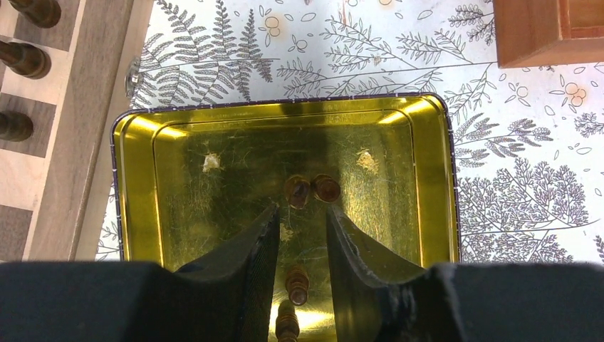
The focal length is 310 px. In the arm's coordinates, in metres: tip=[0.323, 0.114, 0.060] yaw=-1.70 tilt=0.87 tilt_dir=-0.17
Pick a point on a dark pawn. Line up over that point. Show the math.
Dark pawn: pixel (16, 122)
Going straight down, the gripper lands at: (301, 208)
Gap right in the image ≈ -0.152 m
Gap up in the image ≈ 0.046 m
Image right, in the arm's axes = (cos(yaw), sin(yaw)) = (cos(-1.70), sin(-1.70)) = (-0.129, -0.992)
Image up, in the arm's axes = (-sin(yaw), cos(yaw)) = (0.992, -0.129)
Move = gap right · image right + gap up · image up = -0.152 · (-0.129, -0.992) + 0.046 · (0.992, -0.129) = (0.065, 0.145) m
Target = tip + move = (0.323, 0.114) + (0.065, 0.145) = (0.388, 0.259) m
Distance to move = √(0.065² + 0.145²) = 0.159 m
Lined up already (within 0.02 m)? 0.159 ≥ 0.02, so no
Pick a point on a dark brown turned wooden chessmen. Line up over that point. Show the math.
Dark brown turned wooden chessmen: pixel (23, 57)
Going straight down, the gripper lands at: (301, 208)
Gap right in the image ≈ -0.143 m
Gap up in the image ≈ 0.078 m
Image right, in the arm's axes = (cos(yaw), sin(yaw)) = (cos(-1.70), sin(-1.70)) = (-0.129, -0.992)
Image up, in the arm's axes = (-sin(yaw), cos(yaw)) = (0.992, -0.129)
Move = gap right · image right + gap up · image up = -0.143 · (-0.129, -0.992) + 0.078 · (0.992, -0.129) = (0.096, 0.132) m
Target = tip + move = (0.323, 0.114) + (0.096, 0.132) = (0.419, 0.246) m
Distance to move = √(0.096² + 0.132²) = 0.163 m
Lined up already (within 0.02 m)? 0.163 ≥ 0.02, so no
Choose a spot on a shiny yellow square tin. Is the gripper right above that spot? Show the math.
Shiny yellow square tin: pixel (208, 159)
Going straight down, the gripper lands at: (301, 208)
Gap right in the image ≈ -0.059 m
Gap up in the image ≈ 0.028 m
Image right, in the arm's axes = (cos(yaw), sin(yaw)) = (cos(-1.70), sin(-1.70)) = (-0.129, -0.992)
Image up, in the arm's axes = (-sin(yaw), cos(yaw)) = (0.992, -0.129)
Move = gap right · image right + gap up · image up = -0.059 · (-0.129, -0.992) + 0.028 · (0.992, -0.129) = (0.035, 0.055) m
Target = tip + move = (0.323, 0.114) + (0.035, 0.055) = (0.358, 0.169) m
Distance to move = √(0.035² + 0.055²) = 0.065 m
Lined up (within 0.02 m)? 0.065 ≥ 0.02, so no
